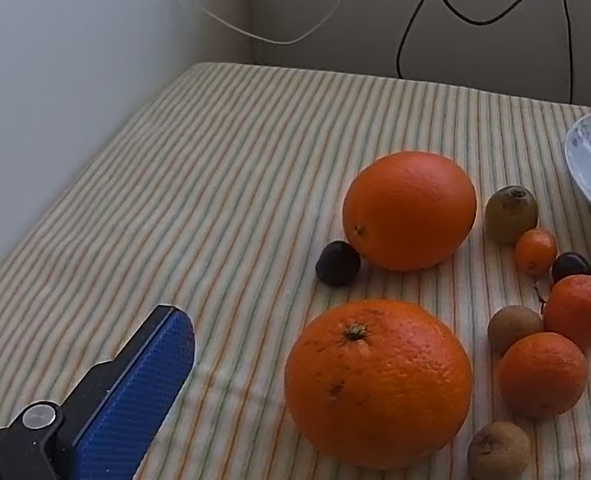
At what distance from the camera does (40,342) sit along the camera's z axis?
25.1 centimetres

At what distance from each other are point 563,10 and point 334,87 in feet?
1.04

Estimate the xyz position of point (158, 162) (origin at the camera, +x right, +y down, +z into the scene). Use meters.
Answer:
(-0.105, -0.055, 0.363)

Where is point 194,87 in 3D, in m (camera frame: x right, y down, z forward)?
(-0.097, -0.136, 0.438)

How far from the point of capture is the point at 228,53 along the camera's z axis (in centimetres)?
57.4

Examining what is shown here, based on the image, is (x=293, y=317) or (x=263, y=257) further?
(x=263, y=257)

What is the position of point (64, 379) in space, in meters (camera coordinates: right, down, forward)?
(-0.123, 0.075, 0.234)

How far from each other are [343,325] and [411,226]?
74 mm

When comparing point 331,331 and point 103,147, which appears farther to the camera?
point 103,147

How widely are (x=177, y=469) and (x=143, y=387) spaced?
5.19 inches

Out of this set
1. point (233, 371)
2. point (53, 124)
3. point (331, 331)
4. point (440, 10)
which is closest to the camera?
point (331, 331)

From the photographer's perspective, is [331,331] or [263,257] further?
[263,257]

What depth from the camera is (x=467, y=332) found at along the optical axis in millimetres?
238

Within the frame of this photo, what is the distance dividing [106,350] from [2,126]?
15.9cm

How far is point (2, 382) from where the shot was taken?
0.761 ft

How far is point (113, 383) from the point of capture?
0.09 meters

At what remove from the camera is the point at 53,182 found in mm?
341

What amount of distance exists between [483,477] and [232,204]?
0.22 metres

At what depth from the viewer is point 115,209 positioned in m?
0.33

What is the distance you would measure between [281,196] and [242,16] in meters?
0.37

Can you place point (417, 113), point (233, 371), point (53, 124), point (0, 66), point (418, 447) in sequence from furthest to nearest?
1. point (417, 113)
2. point (53, 124)
3. point (0, 66)
4. point (233, 371)
5. point (418, 447)

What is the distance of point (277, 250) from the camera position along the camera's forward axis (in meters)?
0.29

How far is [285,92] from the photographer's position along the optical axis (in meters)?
0.42
